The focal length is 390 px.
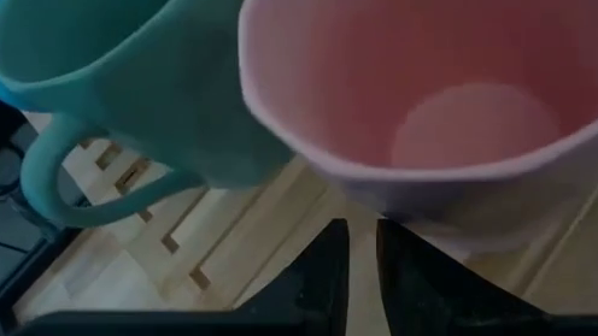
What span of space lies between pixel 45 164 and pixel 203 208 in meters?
0.078

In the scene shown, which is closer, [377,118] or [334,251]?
[334,251]

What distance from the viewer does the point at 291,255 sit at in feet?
0.546

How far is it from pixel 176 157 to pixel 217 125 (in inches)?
0.88

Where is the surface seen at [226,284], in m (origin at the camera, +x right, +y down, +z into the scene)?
(-0.032, 0.051, 0.173)

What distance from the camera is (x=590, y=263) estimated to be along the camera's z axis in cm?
12.0

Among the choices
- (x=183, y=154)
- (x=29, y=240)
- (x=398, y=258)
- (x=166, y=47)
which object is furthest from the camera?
(x=29, y=240)

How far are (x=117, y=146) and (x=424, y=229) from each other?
0.669 ft

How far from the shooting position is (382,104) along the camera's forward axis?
0.133m

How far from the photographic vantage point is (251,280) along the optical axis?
0.169 metres

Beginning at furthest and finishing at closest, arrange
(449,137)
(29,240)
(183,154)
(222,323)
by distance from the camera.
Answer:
(29,240) → (183,154) → (449,137) → (222,323)

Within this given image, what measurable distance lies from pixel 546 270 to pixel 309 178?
0.326ft

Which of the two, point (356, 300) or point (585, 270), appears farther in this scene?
point (356, 300)

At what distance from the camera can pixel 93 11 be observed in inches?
6.45

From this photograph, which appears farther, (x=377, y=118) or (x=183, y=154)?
(x=183, y=154)

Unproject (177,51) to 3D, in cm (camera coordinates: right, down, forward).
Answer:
(-3.5, -3.4, 11.6)

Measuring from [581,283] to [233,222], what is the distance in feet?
0.463

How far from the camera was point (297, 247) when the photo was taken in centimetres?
16.7

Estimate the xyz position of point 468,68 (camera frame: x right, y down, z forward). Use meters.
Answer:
(0.060, -0.035, 0.134)

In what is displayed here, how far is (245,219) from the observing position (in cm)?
18.5

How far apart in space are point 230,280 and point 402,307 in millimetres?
109

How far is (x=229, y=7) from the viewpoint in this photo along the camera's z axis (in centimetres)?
12.0

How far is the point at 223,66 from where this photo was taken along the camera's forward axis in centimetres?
13.2
